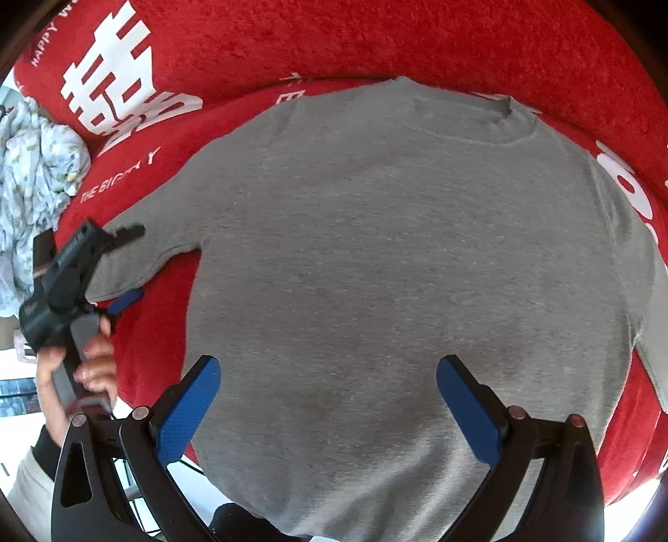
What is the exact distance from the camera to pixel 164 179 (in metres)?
0.285

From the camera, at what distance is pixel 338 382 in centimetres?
16.3

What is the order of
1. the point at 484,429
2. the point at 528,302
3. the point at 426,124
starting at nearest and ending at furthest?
the point at 484,429
the point at 528,302
the point at 426,124

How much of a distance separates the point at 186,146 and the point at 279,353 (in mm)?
312

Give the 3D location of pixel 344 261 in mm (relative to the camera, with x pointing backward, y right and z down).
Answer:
(-182, 12, -16)

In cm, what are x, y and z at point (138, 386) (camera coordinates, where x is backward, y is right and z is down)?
(-23.1, -22.6, 12.3)

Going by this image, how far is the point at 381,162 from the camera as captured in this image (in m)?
0.194

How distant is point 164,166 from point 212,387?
344 mm

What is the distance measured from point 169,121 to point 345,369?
1.569 ft

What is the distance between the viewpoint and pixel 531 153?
0.164 m

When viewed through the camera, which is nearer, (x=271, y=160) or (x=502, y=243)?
(x=502, y=243)

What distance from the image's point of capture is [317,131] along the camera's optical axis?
0.706 feet

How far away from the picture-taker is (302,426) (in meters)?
0.162

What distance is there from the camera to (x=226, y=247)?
20.7cm

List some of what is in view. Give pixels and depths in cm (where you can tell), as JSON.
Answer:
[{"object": "grey sweater", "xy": [397, 259], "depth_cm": 17.4}, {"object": "red blanket", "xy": [417, 37]}]

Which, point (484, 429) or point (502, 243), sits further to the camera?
point (502, 243)

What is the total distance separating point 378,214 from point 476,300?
9.4 cm

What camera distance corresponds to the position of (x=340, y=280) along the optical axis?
0.589 feet
